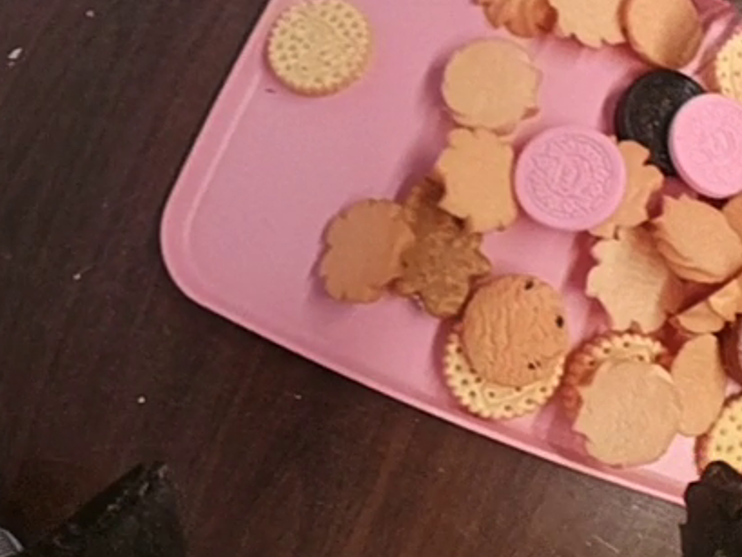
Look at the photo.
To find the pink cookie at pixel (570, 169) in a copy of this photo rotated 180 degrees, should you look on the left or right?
left

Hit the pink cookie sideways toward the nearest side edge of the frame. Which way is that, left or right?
right

